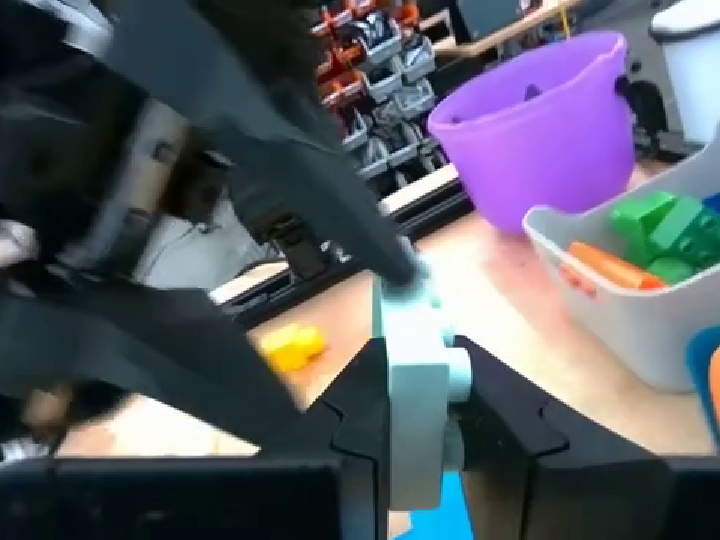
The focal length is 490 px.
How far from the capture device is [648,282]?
25.9 centimetres

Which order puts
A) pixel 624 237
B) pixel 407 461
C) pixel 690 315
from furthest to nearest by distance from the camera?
pixel 624 237, pixel 690 315, pixel 407 461

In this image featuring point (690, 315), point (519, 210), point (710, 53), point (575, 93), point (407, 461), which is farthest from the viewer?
point (710, 53)

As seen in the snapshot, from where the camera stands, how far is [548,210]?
0.343 metres

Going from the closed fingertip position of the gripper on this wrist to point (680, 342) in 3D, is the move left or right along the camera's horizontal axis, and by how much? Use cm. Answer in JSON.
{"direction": "right", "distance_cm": 15.0}

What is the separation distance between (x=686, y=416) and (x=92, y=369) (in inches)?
11.07

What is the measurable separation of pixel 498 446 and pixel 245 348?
0.082 m

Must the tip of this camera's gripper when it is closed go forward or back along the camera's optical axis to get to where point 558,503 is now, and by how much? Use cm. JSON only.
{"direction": "back", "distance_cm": 5.7}

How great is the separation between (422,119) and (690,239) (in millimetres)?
1922

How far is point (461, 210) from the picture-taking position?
568 millimetres

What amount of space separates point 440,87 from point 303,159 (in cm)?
216.1

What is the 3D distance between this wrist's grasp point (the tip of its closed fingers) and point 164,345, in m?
0.060

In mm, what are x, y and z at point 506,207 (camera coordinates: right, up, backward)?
(134, 57, -444)

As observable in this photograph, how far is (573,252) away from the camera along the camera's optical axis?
0.989 ft

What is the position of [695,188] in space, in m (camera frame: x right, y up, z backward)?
(0.247, 0.060, -0.351)

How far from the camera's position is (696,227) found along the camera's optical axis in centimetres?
27.8

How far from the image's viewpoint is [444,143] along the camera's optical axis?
0.440 meters

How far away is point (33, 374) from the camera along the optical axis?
12.1 centimetres

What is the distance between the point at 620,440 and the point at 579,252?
261 millimetres

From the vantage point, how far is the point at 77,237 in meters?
0.133

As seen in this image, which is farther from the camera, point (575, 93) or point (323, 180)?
point (575, 93)

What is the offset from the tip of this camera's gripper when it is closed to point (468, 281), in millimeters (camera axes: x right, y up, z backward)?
(90, 8, -346)

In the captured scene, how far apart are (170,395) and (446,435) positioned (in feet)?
0.215

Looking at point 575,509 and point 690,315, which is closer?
point 575,509

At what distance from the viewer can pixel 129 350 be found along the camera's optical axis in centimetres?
11.5

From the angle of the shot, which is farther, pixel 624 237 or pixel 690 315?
pixel 624 237

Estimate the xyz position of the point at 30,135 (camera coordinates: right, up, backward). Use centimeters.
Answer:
(-7.7, 3.2, -11.4)
